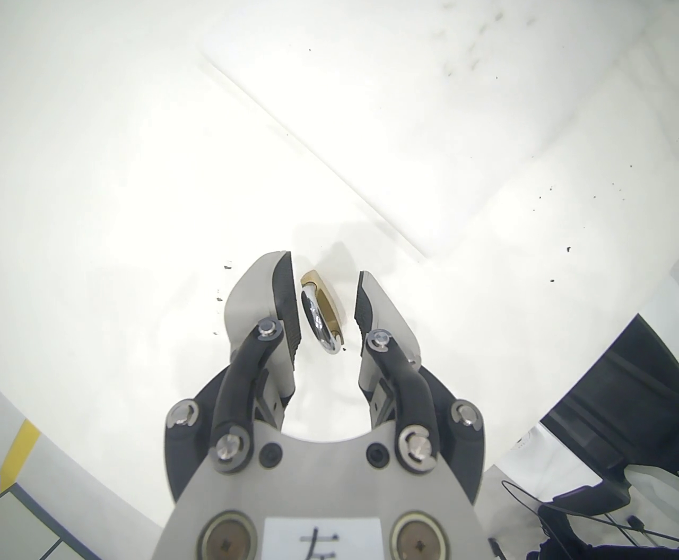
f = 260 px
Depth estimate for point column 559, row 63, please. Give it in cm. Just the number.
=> 15.1
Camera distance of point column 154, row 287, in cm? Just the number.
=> 17.6
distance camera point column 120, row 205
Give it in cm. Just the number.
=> 16.8
